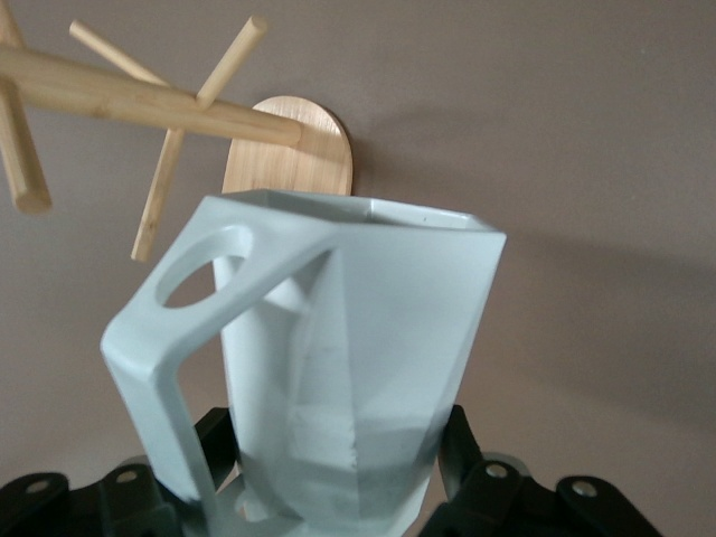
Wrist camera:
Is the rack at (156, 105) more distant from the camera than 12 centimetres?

yes

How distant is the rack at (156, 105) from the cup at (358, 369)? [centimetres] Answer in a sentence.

A straight line from the cup at (358, 369) to the rack at (156, 105) would be 21.1 centimetres long.

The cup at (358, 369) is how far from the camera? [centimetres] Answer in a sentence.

The camera is separated from the cup at (358, 369) by 10.7 centimetres.

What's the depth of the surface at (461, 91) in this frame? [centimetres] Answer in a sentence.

The z-distance from the camera to the surface at (461, 91) is 34.5 centimetres.

